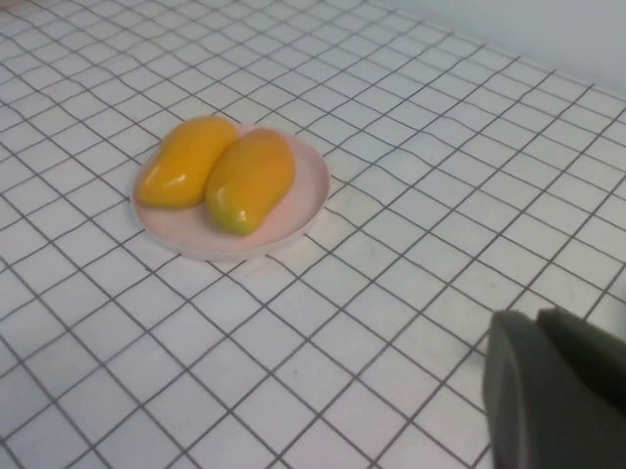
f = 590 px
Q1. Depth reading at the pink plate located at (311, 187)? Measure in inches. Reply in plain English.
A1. Maybe 22.3 inches.

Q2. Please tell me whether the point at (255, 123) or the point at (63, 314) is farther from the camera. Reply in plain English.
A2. The point at (255, 123) is the more distant one.

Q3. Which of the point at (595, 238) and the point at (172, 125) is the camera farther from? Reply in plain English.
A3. The point at (172, 125) sits farther back.

